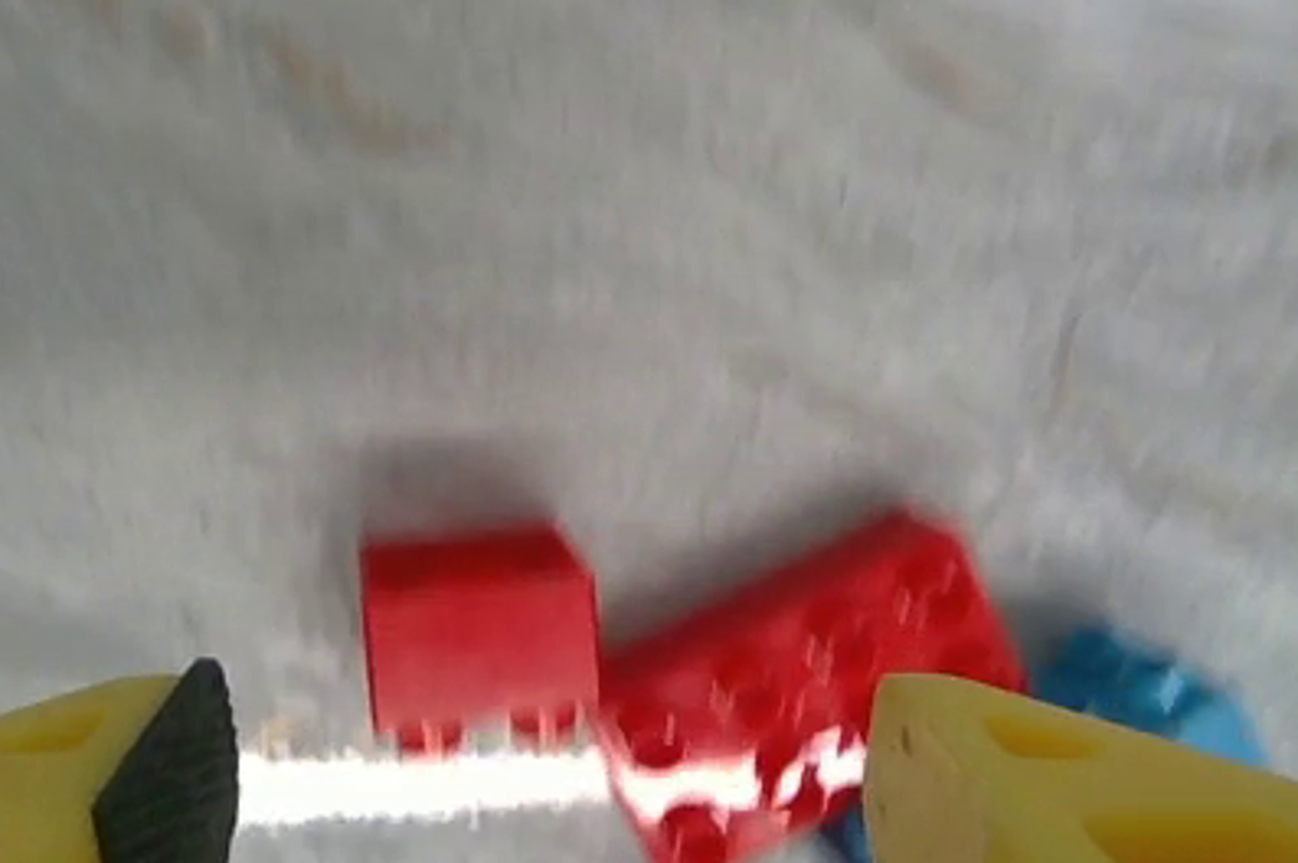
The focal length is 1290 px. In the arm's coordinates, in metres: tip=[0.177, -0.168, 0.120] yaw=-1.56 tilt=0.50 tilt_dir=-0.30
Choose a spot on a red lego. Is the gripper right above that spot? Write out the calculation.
Red lego: pixel (737, 717)
Where the gripper would land: (424, 505)
Offset right in the picture ≈ 0.044 m
Offset up in the picture ≈ -0.028 m
Picture right, in the arm's axes = (cos(yaw), sin(yaw)) = (cos(-1.56), sin(-1.56)) = (0.011, -1.000)
Picture up, in the arm's axes = (-sin(yaw), cos(yaw)) = (1.000, 0.011)
Move = offset right × picture right + offset up × picture up = 0.044 × (0.011, -1.000) + (-0.028) × (1.000, 0.011) = (-0.028, -0.044) m
Target = tip + move = (0.177, -0.168) + (-0.028, -0.044) = (0.149, -0.212) m
Distance to move = √((-0.028)² + (-0.044)²) = 0.052 m
Lined up (within 0.02 m)? 0.052 ≥ 0.02, so no
